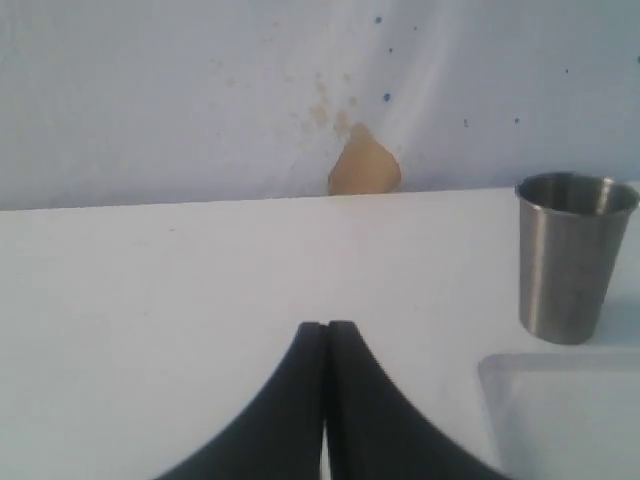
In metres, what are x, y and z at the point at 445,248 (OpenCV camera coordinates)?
(0.149, 0.035, 0.578)

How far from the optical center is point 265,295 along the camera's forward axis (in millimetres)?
506

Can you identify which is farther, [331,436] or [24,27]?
[24,27]

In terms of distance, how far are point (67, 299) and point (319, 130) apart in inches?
16.05

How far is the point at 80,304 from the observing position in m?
0.512

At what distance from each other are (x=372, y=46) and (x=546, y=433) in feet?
1.745

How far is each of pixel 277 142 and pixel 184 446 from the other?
1.629 ft

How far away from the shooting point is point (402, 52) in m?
0.692

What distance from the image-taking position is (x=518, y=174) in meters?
0.757

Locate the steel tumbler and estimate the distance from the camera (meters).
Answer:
(572, 258), 0.375 meters

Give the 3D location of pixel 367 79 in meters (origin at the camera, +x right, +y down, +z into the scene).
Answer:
(0.070, -0.200, 0.710)

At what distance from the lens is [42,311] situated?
19.85 inches

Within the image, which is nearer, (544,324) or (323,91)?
(544,324)

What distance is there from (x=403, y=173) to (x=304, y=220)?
187 mm

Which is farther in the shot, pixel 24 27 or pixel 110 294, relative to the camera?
pixel 24 27

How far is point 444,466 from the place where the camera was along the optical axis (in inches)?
2.45

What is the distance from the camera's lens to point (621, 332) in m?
0.424

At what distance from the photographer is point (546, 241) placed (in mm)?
382
